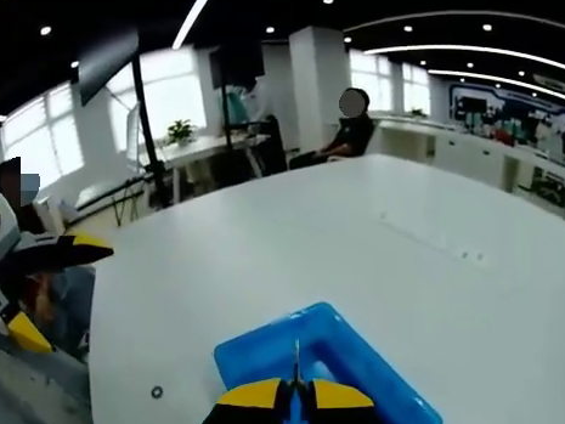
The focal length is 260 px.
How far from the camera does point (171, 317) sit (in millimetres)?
309

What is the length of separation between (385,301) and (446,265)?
0.14 metres

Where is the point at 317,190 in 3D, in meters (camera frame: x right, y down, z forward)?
(0.098, -0.062, 0.716)

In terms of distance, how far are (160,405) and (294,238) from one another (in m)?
0.35

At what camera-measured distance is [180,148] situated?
257.6 cm

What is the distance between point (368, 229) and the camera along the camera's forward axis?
1.584 feet

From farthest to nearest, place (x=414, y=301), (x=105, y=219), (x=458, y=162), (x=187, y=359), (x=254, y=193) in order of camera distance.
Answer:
1. (x=105, y=219)
2. (x=458, y=162)
3. (x=254, y=193)
4. (x=414, y=301)
5. (x=187, y=359)

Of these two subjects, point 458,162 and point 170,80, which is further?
point 170,80

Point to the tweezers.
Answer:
(295, 365)

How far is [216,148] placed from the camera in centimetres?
210.1

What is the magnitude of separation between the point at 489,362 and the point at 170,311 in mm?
418

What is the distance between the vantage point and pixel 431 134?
2.32 m

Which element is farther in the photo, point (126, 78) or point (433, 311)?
point (126, 78)

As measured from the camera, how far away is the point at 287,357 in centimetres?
23.2

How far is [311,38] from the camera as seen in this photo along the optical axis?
3.22 m

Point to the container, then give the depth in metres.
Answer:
(346, 352), 0.209 metres

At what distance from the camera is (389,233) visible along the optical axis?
0.46 m

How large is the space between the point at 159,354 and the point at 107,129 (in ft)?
13.71

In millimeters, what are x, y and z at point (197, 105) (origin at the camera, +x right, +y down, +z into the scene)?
(-1410, -1831, 3886)
